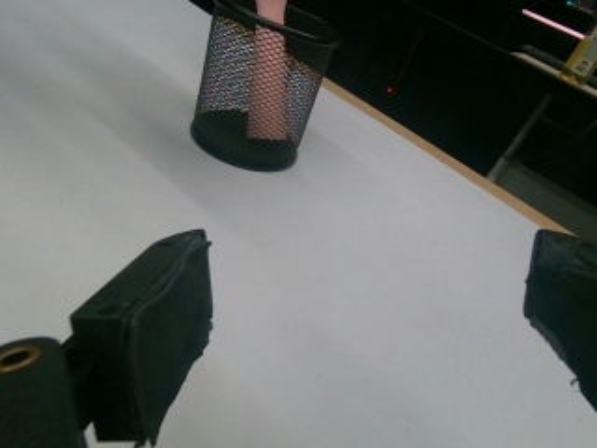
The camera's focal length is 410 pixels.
The cup located at column 250, row 96 lies at a distance from pixel column 291, row 379 of about 17.6 centimetres.
Checking pixel column 291, row 379 against the cup located at column 250, row 96, the farther from the camera turns out to be the cup located at column 250, row 96.
The range from the camera to pixel column 416, row 323 is 22.1 centimetres.
Comparing pixel column 15, row 370 with pixel column 129, row 34, the object at greater depth is pixel column 129, row 34.
From where the picture was taken, pixel column 222, row 126 is about 27.9 centimetres away.
Out of pixel column 568, row 301 and pixel column 377, row 68, the one further from the camera is pixel column 377, row 68.
Pixel column 15, row 370 and pixel column 377, row 68 are 181.1 centimetres apart.
